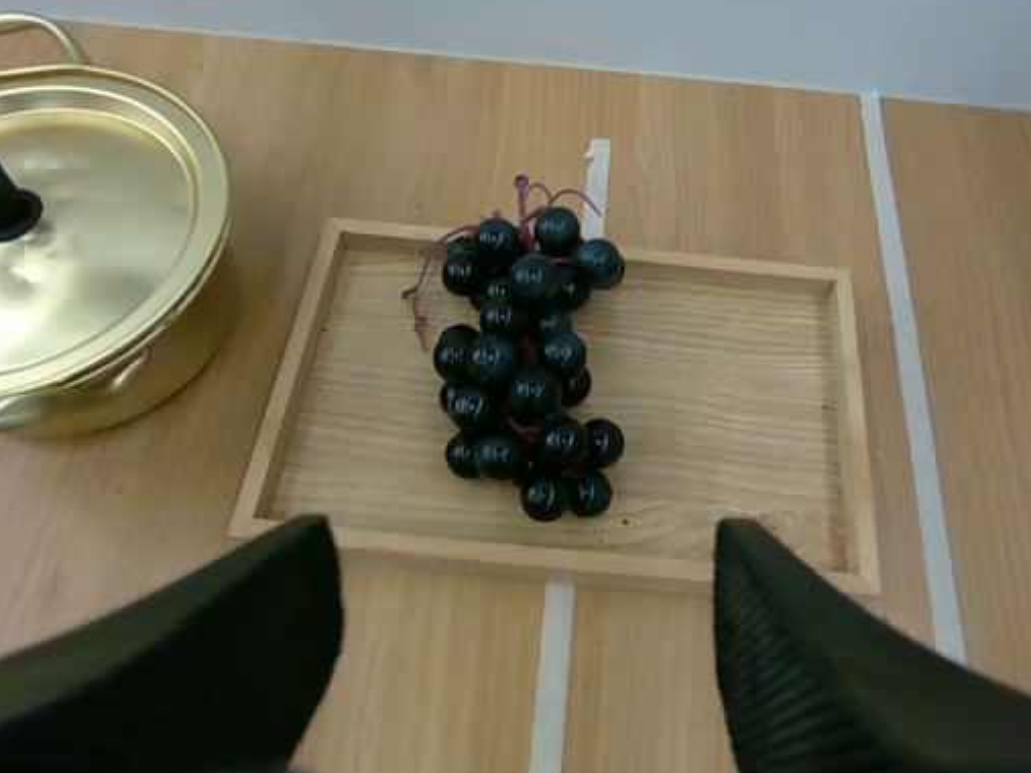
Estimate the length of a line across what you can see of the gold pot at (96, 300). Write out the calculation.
True size ≈ 16.3 cm
Edge pixels: (96, 68), (96, 428)
Size in the image = 428 - 68 = 360 px
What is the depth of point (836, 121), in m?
0.474
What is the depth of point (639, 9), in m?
0.446
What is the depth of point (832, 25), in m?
0.448
